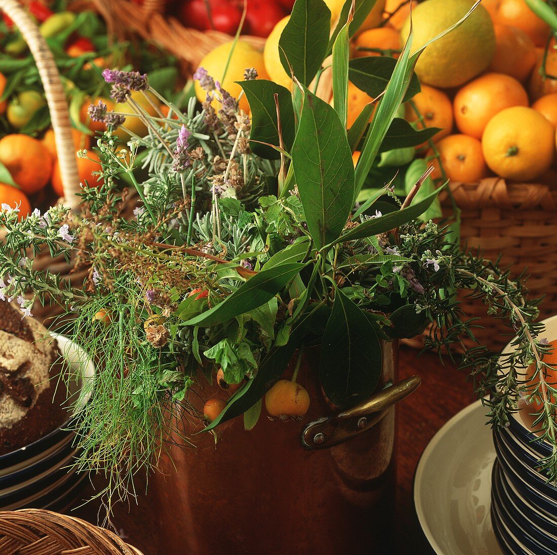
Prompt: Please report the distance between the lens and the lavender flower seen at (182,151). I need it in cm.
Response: 67.0 centimeters

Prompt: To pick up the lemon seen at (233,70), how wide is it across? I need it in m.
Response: 0.079 meters

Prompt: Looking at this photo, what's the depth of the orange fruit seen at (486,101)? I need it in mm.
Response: 1006 millimeters

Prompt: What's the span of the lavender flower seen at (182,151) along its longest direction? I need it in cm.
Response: 3.5 centimeters

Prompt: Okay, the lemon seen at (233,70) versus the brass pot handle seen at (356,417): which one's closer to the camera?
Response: The brass pot handle

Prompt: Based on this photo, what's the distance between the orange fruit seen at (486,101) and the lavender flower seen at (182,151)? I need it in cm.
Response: 46.4 centimeters

